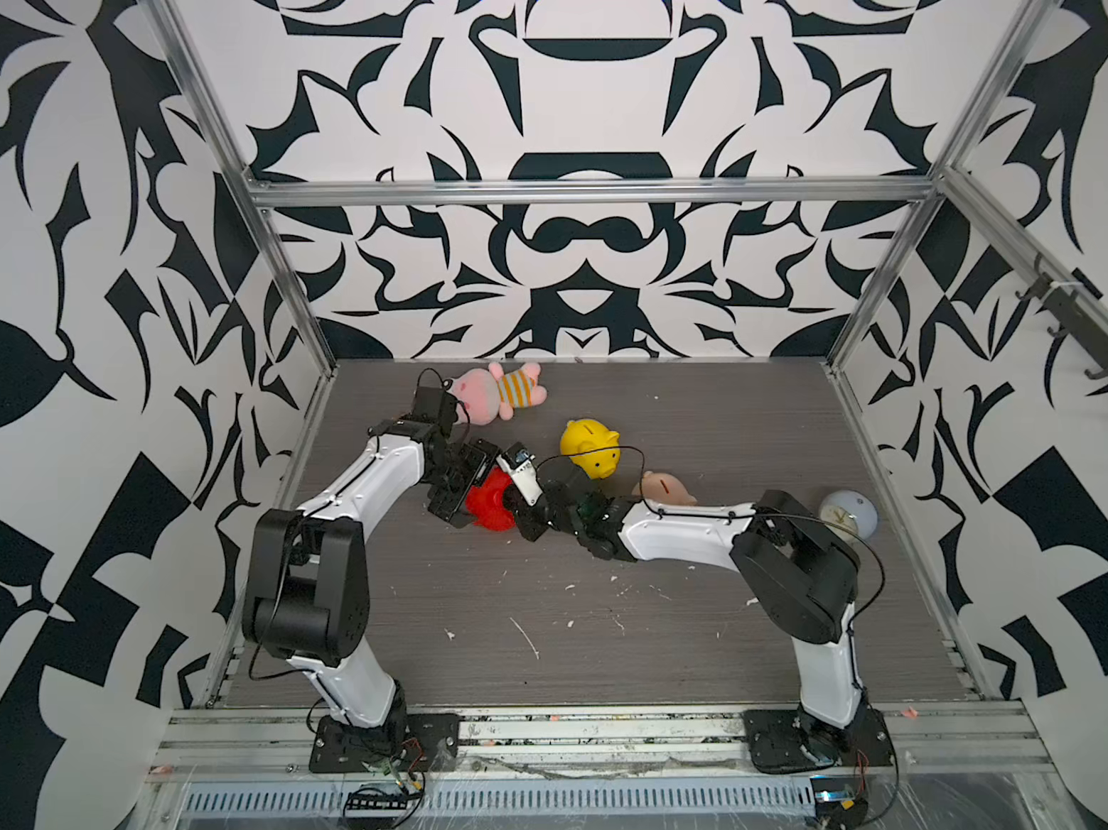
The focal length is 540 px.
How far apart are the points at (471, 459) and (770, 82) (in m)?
0.741
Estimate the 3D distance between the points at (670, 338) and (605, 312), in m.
0.168
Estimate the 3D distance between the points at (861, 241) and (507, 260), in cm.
68.8
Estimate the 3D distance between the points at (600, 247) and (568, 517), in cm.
56.6
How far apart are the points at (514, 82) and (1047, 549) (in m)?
1.019
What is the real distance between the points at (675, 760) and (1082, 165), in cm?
95.9
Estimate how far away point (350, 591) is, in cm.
48.1
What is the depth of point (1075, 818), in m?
0.708
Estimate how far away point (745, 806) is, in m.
0.711
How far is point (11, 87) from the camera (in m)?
0.552
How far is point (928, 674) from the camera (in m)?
0.816
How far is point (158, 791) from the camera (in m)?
0.720
